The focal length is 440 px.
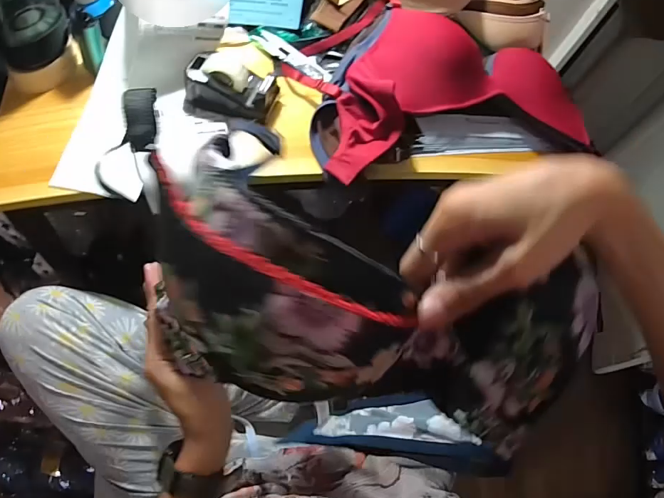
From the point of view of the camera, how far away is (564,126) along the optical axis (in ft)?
1.65

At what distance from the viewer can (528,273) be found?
0.20 m

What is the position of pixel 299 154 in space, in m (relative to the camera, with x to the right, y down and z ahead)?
(-0.033, -0.100, 0.456)

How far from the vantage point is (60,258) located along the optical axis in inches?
21.02

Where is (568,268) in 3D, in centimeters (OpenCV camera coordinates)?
(12.8, 0.8, 21.0)

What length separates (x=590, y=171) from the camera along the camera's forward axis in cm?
18.1

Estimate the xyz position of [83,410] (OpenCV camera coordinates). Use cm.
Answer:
(-25.5, 16.8, 37.9)

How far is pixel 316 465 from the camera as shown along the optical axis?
0.45 metres

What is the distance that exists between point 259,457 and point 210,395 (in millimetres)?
176

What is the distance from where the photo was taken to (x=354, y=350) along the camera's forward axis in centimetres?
17.3

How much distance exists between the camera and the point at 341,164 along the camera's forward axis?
440mm

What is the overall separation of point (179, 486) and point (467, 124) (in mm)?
513

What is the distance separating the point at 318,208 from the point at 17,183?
0.32 metres

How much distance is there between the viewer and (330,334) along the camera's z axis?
0.16m

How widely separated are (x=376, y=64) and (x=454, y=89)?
0.10m

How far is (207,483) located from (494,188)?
27.8 centimetres

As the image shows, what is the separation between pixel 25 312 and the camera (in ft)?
1.20

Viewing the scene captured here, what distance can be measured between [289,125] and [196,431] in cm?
32.4
